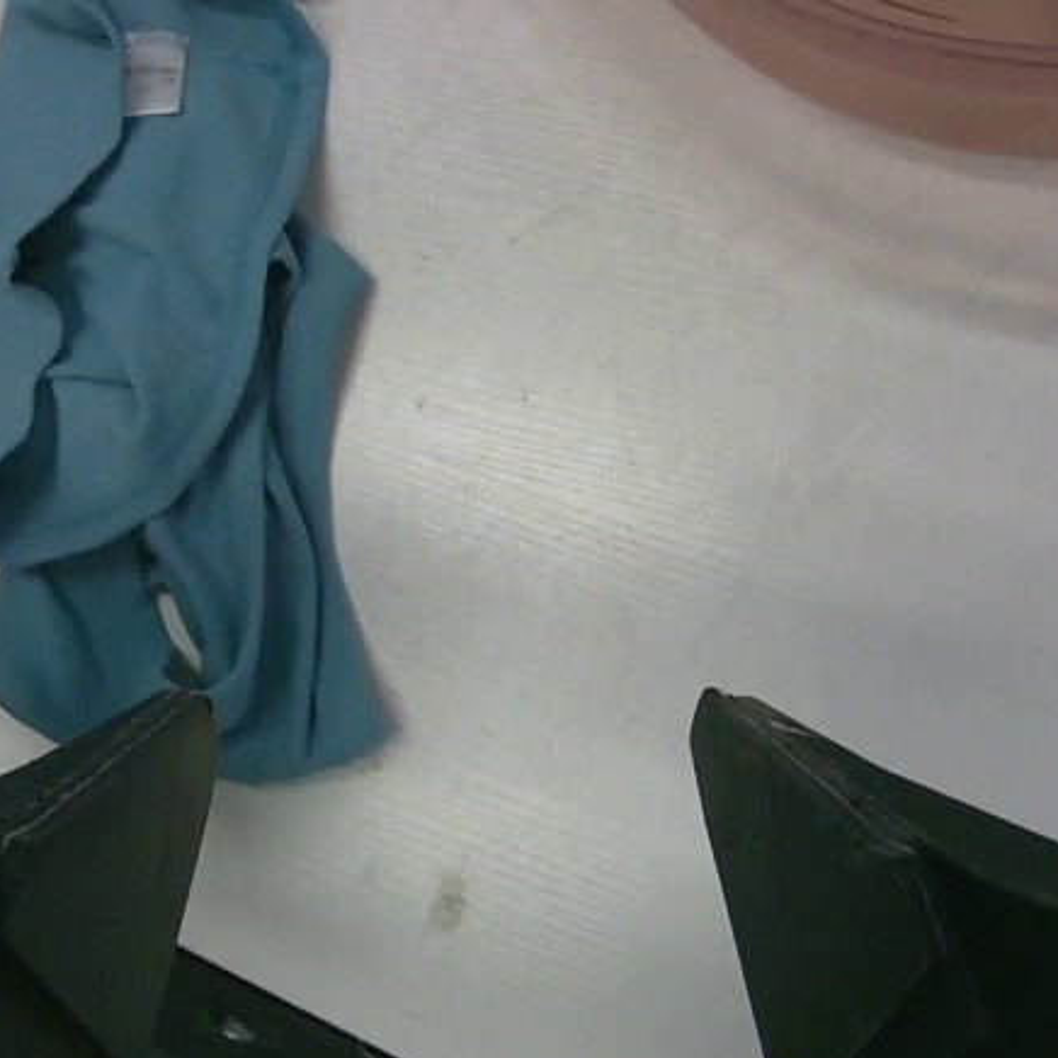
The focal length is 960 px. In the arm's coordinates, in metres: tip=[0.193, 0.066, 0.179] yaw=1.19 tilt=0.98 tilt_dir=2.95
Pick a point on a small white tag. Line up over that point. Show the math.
Small white tag: at (154, 81)
Where the gripper would land: (587, 679)
Gap right in the image ≈ -0.160 m
Gap up in the image ≈ 0.226 m
Image right, in the arm's axes = (cos(yaw), sin(yaw)) = (cos(1.19), sin(1.19)) = (0.372, 0.928)
Image up, in the arm's axes = (-sin(yaw), cos(yaw)) = (-0.928, 0.372)
Move = gap right × image right + gap up × image up = -0.160 × (0.372, 0.928) + 0.226 × (-0.928, 0.372) = (-0.269, -0.064) m
New position = tip + move = (0.193, 0.066) + (-0.269, -0.064) = (-0.076, 0.002) m
Length of the move = √((-0.269)² + (-0.064)²) = 0.277 m
Lined up to begin with (within 0.02 m)? 0.277 ≥ 0.02, so no
